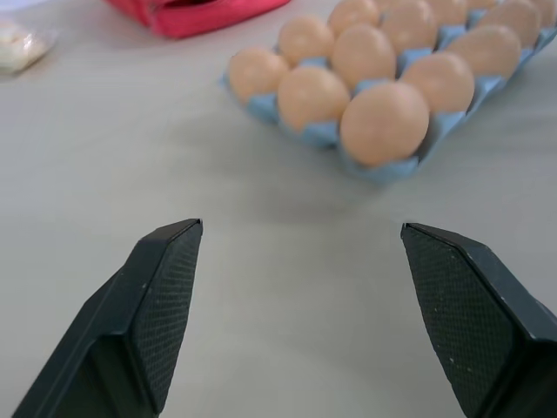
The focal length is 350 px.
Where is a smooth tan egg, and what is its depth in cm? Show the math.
Position in the image: (312, 96)
Endpoints: (277, 106), (345, 85)
Apparent span = √((345 - 277)² + (106 - 85)²) = 71 px
Real span ≈ 4.0 cm
Depth = focal length × real span / apparent span = 350 × 4.0 / 71 = 19.7 cm
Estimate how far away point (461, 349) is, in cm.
7.1
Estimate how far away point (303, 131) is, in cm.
18.8
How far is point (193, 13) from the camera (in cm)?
34.8
